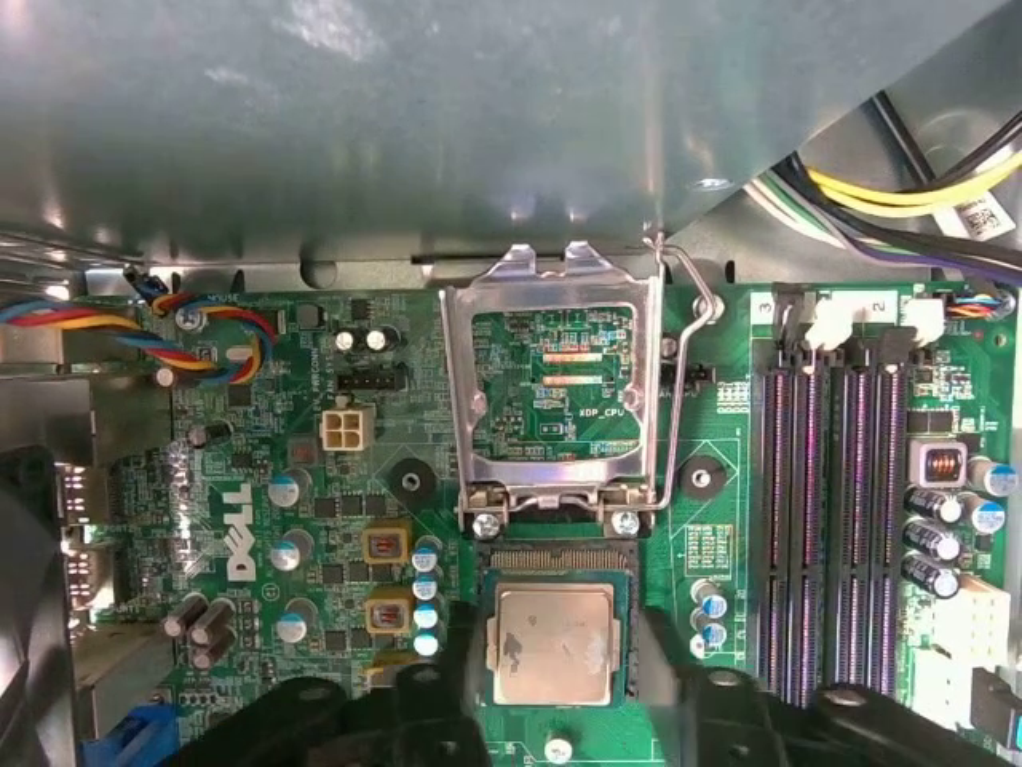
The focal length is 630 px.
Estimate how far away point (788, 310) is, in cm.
14.8
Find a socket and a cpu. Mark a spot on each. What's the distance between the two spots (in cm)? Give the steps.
Socket: at (551, 558), depth ≈ 16.3 cm
Cpu: at (554, 643), depth ≈ 15.8 cm
Difference across the image ≈ 2.0 cm
Depth difference = 16.3 - 15.8 = 0.5 cm
Distance = sqrt(difference across the image^2 + depth difference^2) = sqrt(2.0^2 + 0.5^2) = 2.1 cm
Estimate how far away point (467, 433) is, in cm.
14.9
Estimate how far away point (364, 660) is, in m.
0.168
